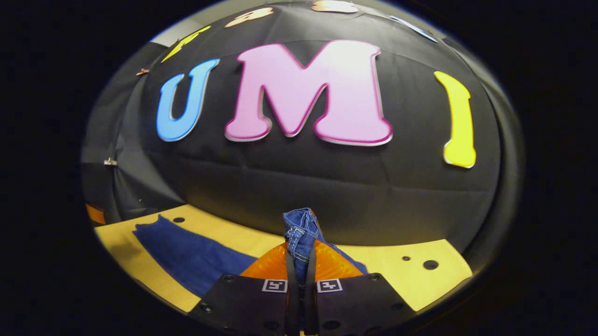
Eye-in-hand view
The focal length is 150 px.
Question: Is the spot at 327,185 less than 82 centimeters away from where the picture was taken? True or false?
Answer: True

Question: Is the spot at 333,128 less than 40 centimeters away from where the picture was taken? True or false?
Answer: True

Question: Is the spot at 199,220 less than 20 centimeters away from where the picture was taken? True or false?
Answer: False

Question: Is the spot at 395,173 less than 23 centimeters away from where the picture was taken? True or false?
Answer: False

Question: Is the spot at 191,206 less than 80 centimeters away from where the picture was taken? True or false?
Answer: True

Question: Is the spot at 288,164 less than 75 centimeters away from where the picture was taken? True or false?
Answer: True

